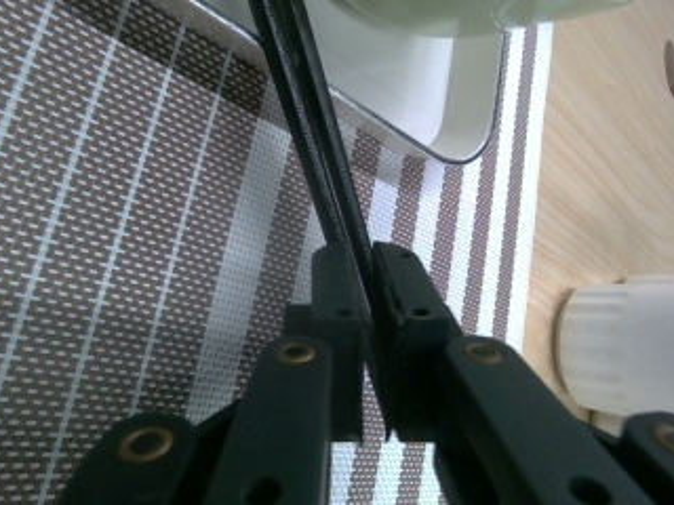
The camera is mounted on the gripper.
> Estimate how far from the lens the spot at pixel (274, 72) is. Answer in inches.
3.6 in
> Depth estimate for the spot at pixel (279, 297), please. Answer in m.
0.123 m
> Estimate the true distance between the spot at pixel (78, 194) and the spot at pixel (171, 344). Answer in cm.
3.8 cm
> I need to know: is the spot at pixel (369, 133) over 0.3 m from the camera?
No
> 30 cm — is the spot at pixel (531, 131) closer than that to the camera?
Yes
